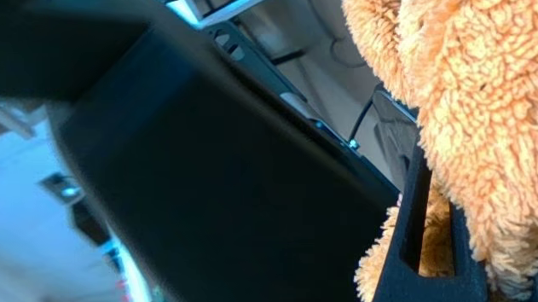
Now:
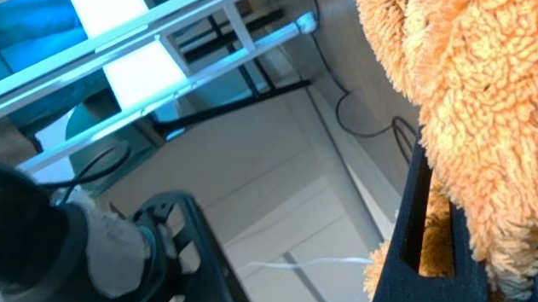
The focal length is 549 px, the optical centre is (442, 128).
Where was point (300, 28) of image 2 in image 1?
out of view
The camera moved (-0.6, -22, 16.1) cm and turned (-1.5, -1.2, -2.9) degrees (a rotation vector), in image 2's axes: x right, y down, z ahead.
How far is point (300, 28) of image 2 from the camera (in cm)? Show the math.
Same point in image 1: out of view, so can't triangulate
Depth ≈ 128.9 cm
